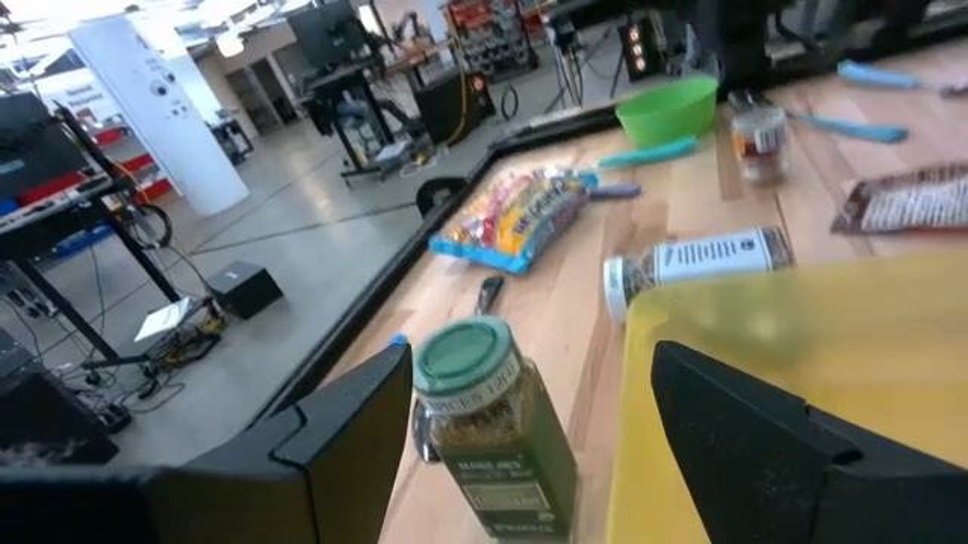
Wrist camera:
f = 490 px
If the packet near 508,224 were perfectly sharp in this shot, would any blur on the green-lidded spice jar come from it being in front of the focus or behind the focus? in front of the focus
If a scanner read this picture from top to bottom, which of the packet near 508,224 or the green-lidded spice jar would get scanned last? the green-lidded spice jar
